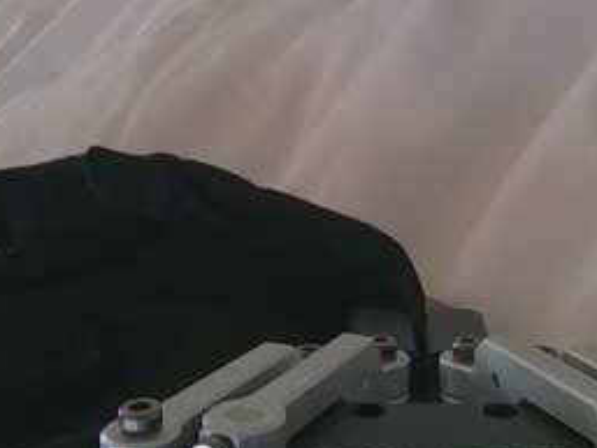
camera to the spot at (221, 147) longer than camera to the spot at (254, 298)? Answer: Yes.
Going by depth from the camera, is the spot at (444, 133) the nearer one relative to the spot at (558, 212)? Answer: No.
Which has the larger depth value, the spot at (479, 247) or the spot at (414, 145)? Answer: The spot at (414, 145).
Please give distance of the spot at (221, 147) from the spot at (254, 298). Answer: 7.9 cm.
how far between the spot at (414, 145) and the spot at (574, 305) Answer: 8.4 cm.
